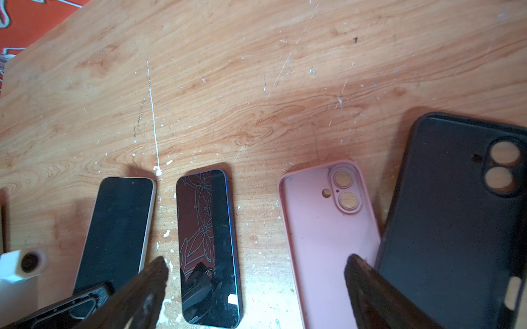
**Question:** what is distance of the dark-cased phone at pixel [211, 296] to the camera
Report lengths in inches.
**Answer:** That's 7.5 inches.

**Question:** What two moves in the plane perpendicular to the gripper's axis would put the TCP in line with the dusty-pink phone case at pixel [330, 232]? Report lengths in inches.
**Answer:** The in-plane displacement from the gripper axis to the dusty-pink phone case at pixel [330, 232] amounts to 2.5 inches to the right and 1.5 inches down.

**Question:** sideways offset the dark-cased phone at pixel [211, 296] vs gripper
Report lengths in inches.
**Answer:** Roughly 1.9 inches to the left for the dark-cased phone at pixel [211, 296].

